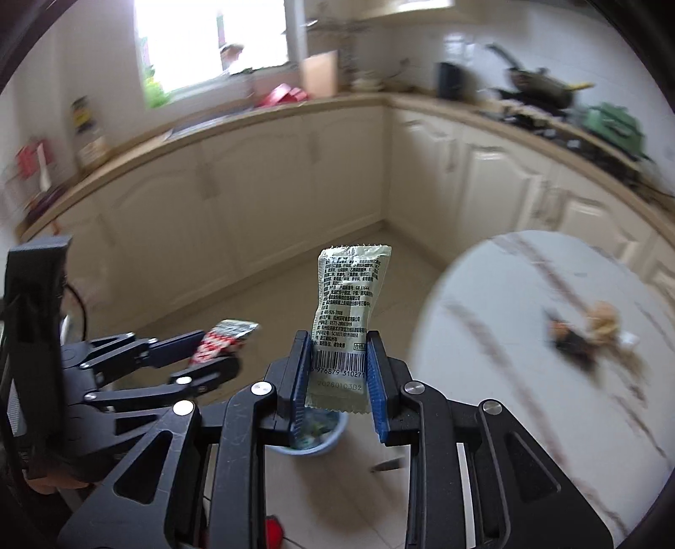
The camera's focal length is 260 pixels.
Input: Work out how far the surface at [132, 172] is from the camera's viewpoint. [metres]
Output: Maybe 0.626 metres.
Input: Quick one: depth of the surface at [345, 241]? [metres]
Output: I'd estimate 1.393 metres.
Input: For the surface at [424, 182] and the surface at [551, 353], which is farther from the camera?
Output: That's the surface at [424, 182].
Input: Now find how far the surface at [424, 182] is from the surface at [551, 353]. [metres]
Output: Roughly 1.025 metres in a straight line.
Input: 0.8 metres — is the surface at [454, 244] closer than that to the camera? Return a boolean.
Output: False
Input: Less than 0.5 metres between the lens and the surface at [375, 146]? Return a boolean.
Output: False
